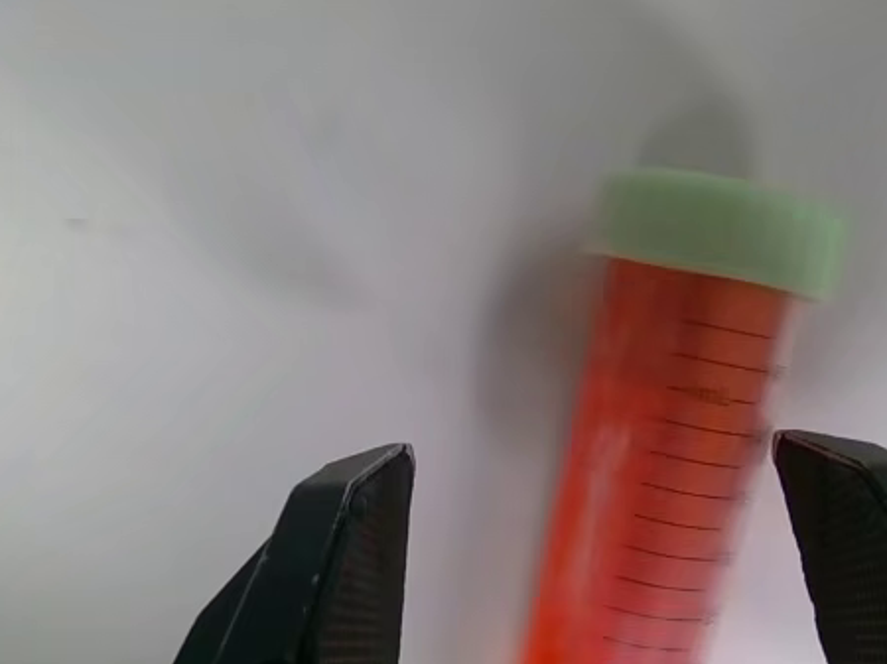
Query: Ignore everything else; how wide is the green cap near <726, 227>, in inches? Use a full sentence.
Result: The green cap near <726, 227> has a width of 0.5 in.
